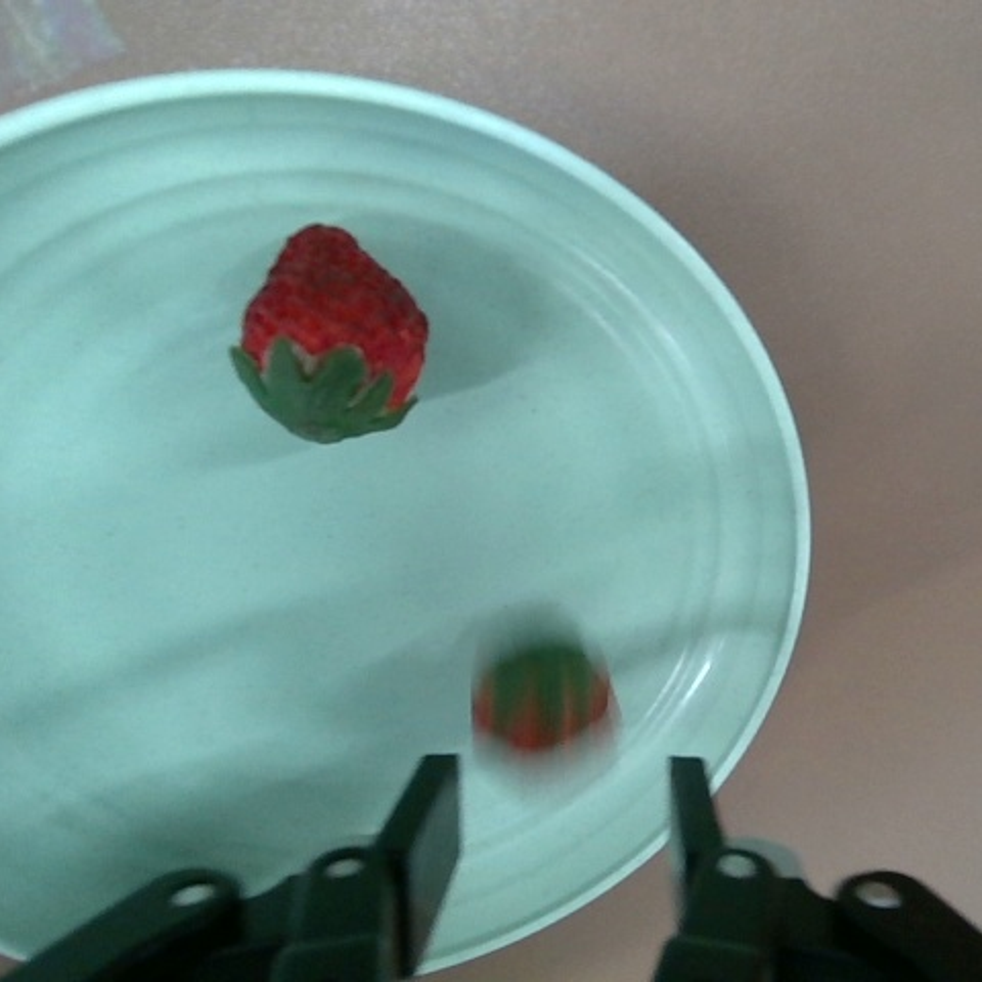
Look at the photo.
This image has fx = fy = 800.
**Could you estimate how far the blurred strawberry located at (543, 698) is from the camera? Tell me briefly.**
The range from the camera to the blurred strawberry located at (543, 698) is 18.3 cm.

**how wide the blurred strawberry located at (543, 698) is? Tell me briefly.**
The blurred strawberry located at (543, 698) measures 3.2 cm across.

